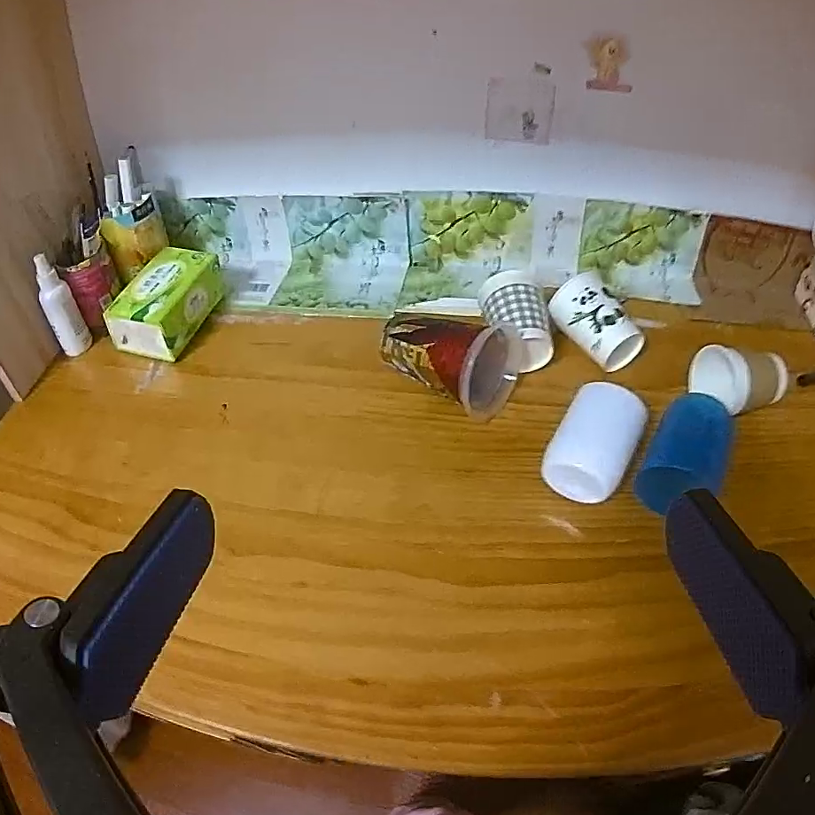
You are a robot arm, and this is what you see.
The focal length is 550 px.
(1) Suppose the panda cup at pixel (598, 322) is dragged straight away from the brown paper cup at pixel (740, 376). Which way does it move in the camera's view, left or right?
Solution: Left.
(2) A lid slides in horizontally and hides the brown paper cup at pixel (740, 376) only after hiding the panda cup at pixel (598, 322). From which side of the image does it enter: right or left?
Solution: Left.
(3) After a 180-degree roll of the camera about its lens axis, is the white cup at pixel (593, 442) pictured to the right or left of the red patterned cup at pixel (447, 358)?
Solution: Left.
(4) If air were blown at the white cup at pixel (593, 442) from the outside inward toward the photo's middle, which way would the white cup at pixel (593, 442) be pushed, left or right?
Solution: Left.
